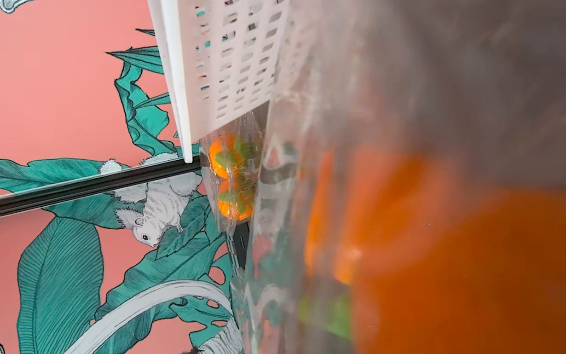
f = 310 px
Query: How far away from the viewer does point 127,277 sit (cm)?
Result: Approximately 68.7 centimeters.
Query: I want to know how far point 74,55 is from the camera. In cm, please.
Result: It's about 44.0 centimeters away.
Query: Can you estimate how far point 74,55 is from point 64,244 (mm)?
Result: I get 461 millimeters.
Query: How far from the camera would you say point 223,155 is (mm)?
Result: Roughly 408 millimeters.
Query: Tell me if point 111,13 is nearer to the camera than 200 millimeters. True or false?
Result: False
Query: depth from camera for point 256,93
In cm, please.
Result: Roughly 22.4 centimeters.
